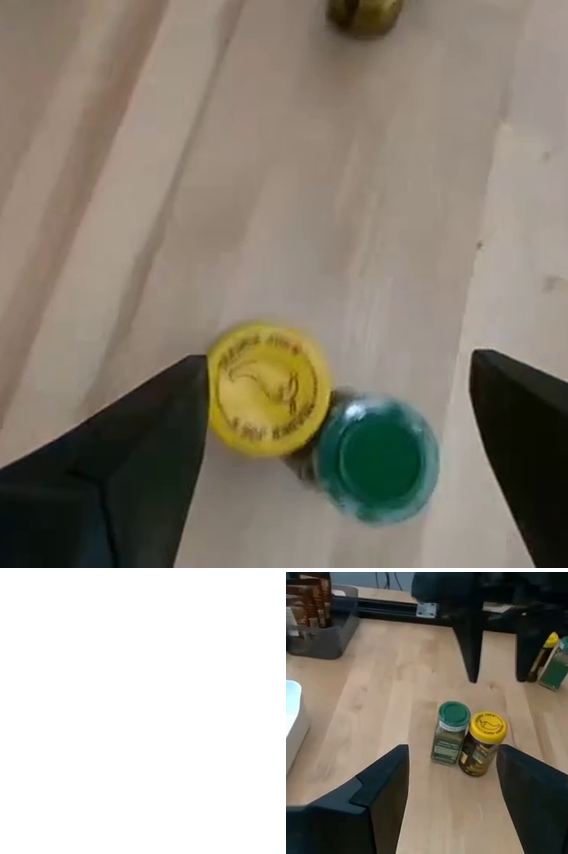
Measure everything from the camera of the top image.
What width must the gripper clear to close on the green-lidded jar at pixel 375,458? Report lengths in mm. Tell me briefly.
I'd put it at 45 mm.
